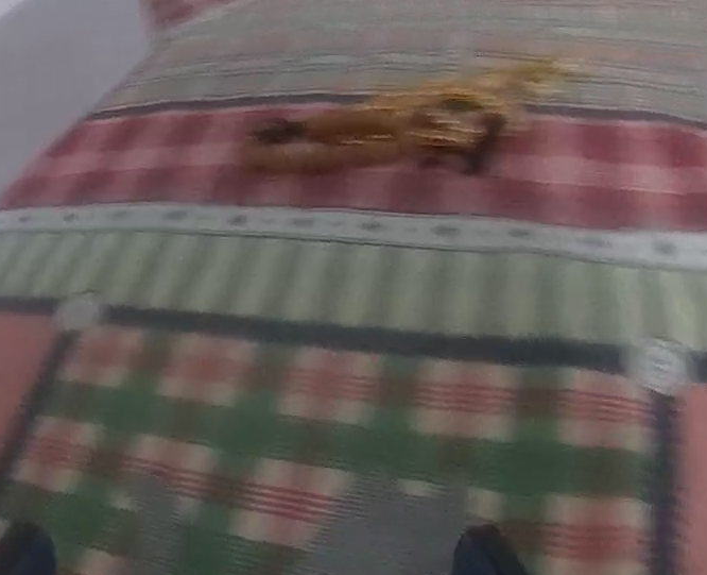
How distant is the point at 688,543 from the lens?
0.18 meters

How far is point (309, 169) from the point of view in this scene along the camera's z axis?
0.32 m

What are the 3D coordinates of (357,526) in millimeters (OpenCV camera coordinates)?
(3, 76, 198)

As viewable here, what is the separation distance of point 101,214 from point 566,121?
9.89 inches

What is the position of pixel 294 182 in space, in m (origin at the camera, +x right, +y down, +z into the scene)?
(-0.028, -0.052, 0.320)

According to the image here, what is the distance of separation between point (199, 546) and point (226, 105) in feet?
0.88

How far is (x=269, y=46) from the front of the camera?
1.396 ft

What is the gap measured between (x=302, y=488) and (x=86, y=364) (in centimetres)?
11.3

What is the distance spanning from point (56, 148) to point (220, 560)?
11.88 inches

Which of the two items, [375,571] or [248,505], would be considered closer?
[375,571]

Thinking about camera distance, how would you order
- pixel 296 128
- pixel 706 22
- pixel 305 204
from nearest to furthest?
pixel 305 204 < pixel 296 128 < pixel 706 22

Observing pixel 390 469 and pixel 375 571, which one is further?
pixel 390 469

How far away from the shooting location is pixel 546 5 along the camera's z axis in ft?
1.38

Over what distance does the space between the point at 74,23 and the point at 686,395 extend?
40.1 cm

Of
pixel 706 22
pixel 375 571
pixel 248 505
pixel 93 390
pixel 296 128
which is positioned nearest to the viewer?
pixel 375 571

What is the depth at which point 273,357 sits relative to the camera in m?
0.25

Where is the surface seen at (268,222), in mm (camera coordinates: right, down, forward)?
(-39, -30, 301)

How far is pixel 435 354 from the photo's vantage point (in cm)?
24.0

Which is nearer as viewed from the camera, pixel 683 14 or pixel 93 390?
pixel 93 390

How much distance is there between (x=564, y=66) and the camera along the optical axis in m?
0.36

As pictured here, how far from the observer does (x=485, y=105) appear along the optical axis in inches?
13.32

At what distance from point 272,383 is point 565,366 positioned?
10.9cm

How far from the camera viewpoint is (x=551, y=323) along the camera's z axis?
24.2 cm
